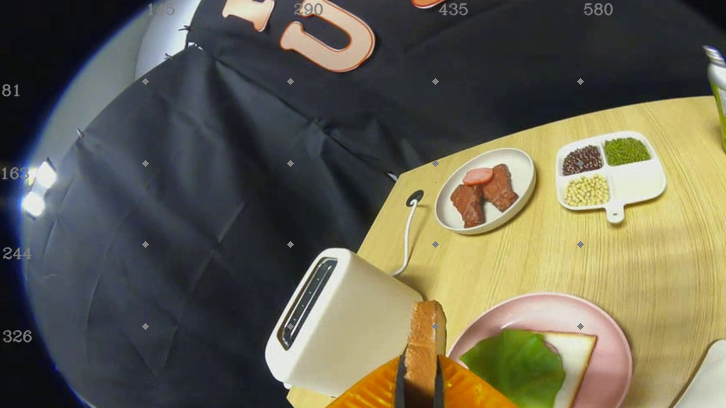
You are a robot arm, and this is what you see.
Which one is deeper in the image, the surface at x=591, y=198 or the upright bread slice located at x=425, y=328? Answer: surface at x=591, y=198
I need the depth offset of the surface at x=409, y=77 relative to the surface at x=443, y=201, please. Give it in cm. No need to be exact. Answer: 17
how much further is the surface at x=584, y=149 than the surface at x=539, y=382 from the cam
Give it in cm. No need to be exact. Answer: 16
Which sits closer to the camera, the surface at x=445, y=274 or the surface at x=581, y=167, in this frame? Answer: surface at x=581, y=167
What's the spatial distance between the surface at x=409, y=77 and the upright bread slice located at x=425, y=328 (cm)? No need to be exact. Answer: 74
